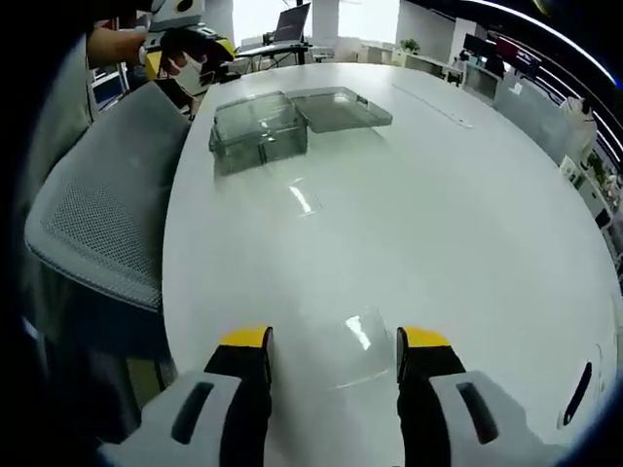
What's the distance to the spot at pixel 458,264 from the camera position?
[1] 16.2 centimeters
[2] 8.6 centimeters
1
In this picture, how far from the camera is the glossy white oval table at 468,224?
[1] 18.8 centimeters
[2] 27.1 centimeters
1
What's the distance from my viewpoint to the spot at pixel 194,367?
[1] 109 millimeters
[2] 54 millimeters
1
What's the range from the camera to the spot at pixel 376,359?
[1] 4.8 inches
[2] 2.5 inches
1
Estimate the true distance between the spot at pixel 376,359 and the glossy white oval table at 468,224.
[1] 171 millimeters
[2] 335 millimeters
1
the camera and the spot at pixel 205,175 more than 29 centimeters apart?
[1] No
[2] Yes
1
